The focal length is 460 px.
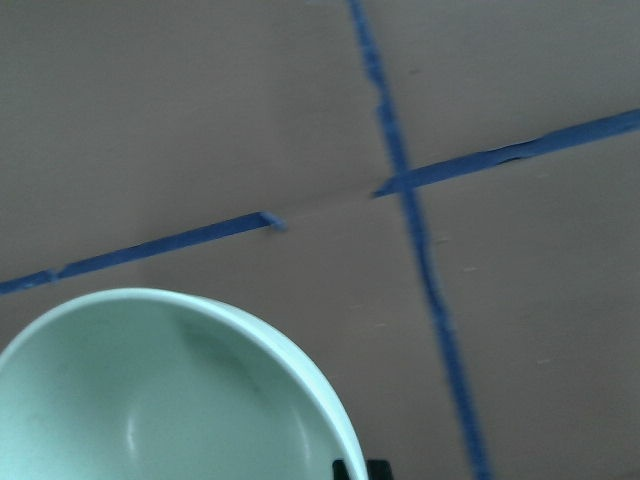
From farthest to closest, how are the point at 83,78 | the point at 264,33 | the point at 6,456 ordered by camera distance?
the point at 83,78, the point at 264,33, the point at 6,456

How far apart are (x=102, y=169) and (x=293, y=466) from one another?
247mm

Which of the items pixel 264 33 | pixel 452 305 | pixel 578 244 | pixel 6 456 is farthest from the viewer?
pixel 264 33

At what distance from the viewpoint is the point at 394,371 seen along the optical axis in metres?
0.270

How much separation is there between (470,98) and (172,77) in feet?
0.635

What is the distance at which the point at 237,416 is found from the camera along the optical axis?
19.6cm

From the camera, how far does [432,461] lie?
26.4 cm

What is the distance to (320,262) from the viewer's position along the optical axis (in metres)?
0.282

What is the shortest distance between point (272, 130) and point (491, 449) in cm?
22.4

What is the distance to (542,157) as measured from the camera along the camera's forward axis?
0.240m

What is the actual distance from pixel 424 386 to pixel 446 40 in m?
0.194

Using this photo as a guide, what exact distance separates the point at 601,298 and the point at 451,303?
73mm

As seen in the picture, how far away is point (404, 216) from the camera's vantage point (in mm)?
265

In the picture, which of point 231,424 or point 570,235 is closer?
point 231,424

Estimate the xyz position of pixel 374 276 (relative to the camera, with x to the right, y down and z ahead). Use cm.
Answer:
(3.1, 2.2, 27.2)

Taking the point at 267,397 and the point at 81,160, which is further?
the point at 81,160

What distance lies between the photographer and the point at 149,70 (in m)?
0.317

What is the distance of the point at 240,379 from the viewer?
0.645 feet

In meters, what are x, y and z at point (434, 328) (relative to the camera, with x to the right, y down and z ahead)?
(0.064, 0.051, 0.262)

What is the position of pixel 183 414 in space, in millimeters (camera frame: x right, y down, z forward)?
(-59, 75, 198)

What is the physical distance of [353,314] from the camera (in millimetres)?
276

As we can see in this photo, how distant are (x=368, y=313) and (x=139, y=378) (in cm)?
13.1

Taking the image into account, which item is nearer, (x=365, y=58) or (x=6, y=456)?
(x=6, y=456)
